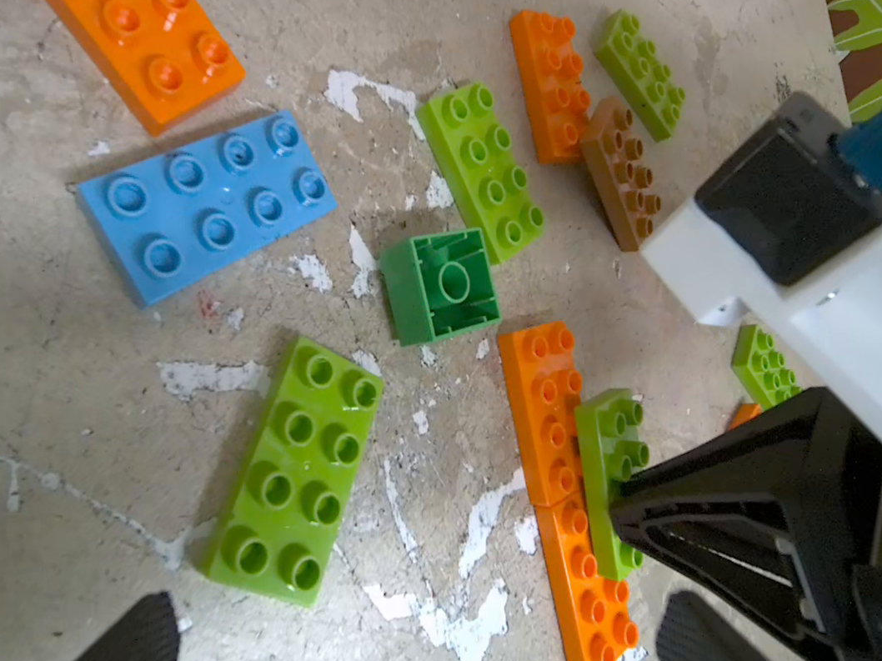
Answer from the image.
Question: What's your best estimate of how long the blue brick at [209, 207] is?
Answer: 6.2 centimeters

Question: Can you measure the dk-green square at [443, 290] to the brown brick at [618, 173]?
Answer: 12.3 centimeters

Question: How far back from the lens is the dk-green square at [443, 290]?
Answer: 18.1 centimeters

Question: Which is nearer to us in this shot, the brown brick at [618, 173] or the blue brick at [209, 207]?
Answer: the blue brick

